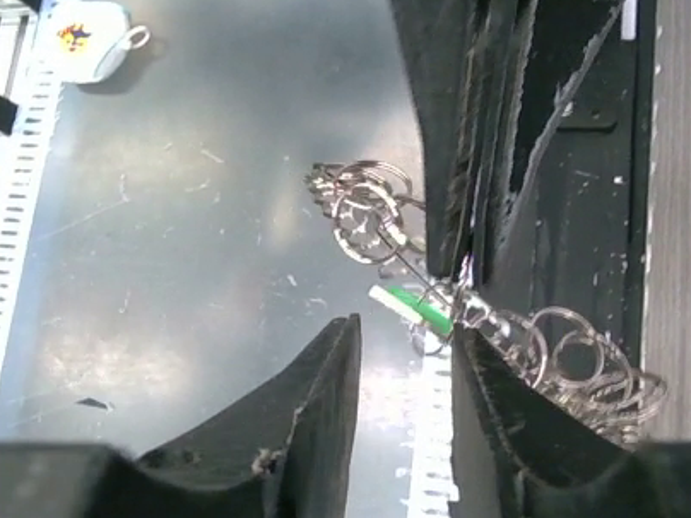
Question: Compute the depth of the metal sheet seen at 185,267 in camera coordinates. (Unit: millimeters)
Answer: 497 millimetres

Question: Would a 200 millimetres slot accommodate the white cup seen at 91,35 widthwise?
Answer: yes

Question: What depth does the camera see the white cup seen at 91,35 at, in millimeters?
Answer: 527 millimetres

